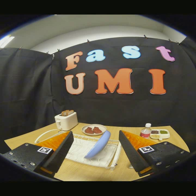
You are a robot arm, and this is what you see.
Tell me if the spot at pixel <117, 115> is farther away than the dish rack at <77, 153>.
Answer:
Yes.
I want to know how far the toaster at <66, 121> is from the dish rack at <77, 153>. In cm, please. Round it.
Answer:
31 cm.
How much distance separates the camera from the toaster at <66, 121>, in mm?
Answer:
613 mm.
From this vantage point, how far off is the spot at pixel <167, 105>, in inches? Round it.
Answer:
24 in.
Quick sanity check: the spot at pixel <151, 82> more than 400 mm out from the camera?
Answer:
Yes.
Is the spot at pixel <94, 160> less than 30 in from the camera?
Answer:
Yes.
